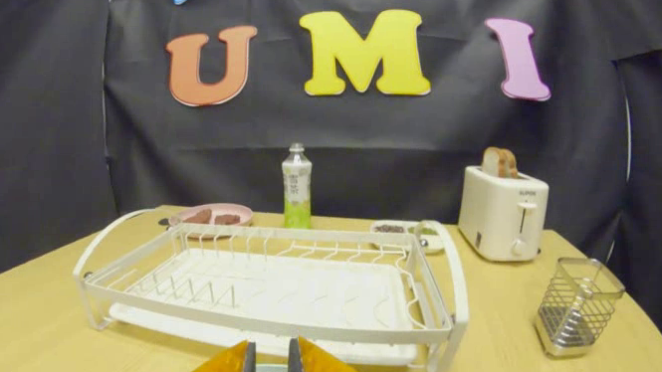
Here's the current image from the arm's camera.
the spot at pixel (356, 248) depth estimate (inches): 22.2
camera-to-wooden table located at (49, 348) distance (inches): 7.6
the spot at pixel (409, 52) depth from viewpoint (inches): 32.2
